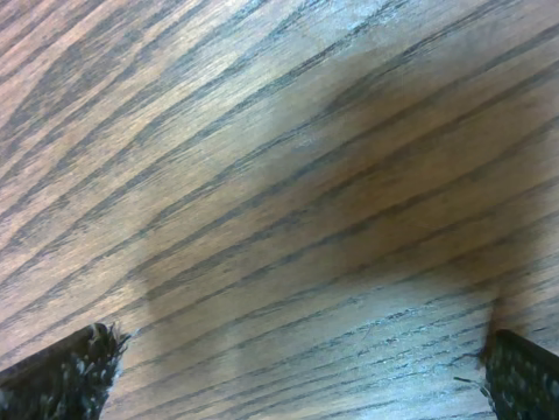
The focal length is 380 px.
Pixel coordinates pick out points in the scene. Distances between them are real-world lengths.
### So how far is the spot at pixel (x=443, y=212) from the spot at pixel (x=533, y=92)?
3 centimeters.

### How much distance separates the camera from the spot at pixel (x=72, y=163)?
11 centimeters.

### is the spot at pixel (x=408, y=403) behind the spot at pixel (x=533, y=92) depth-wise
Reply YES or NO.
YES.

